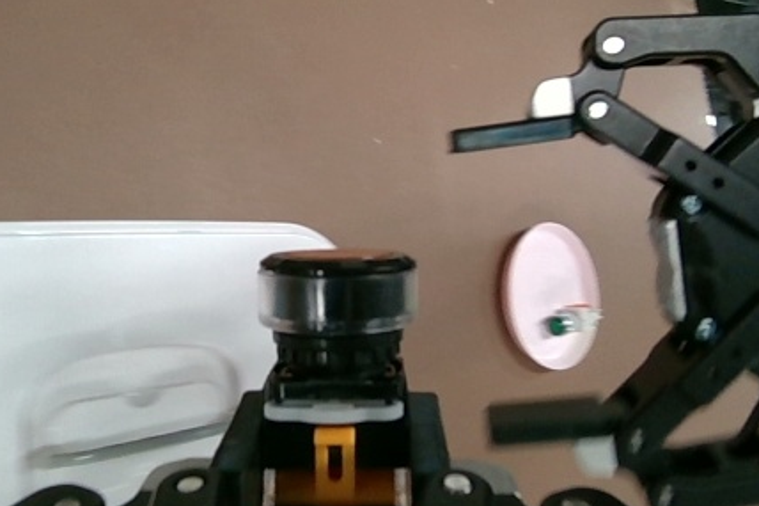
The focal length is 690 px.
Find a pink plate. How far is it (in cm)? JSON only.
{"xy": [550, 293], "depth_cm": 86.8}
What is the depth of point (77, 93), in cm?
53.2
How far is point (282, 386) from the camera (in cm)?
13.9
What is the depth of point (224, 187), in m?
0.604
